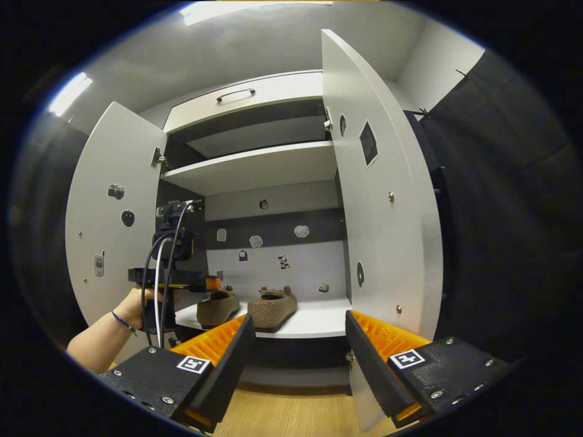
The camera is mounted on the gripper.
estimated depth of the point at [361, 103] ... 15.9 cm.
sensor-to-point at [206, 116] distance ... 47.8 cm.
the point at [333, 155] camera distance ... 48.3 cm.
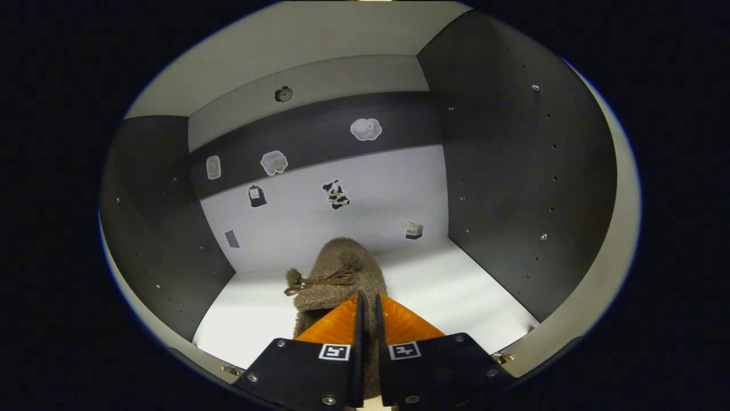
estimated depth of the point at [308, 139] ... 27.5 cm.
sensor-to-point at [412, 301] distance ... 23.0 cm.
the point at [404, 338] camera distance ... 7.4 cm.
